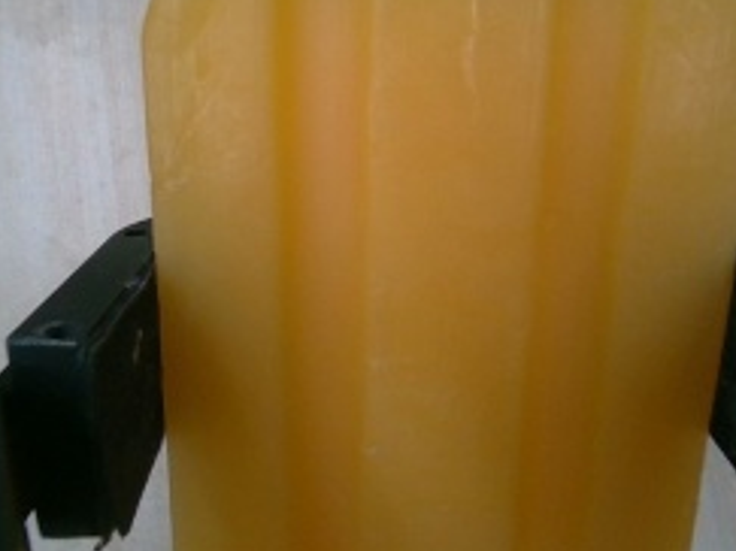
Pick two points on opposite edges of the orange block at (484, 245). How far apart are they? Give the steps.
Actual size ≈ 6.7 cm
Endpoints: (155, 245), (734, 245)
Size in pixels = 734 - 155 = 579 px
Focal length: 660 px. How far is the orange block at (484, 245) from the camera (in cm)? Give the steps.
Depth = focal length × actual size / size in pixels = 660 × 6.7 / 579 = 7.6 cm
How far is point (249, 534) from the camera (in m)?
0.08
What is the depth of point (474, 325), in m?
0.07
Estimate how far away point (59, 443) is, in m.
0.07
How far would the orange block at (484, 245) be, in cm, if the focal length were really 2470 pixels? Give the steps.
Depth = focal length × actual size / size in pixels = 2470 × 6.7 / 579 = 28.6 cm
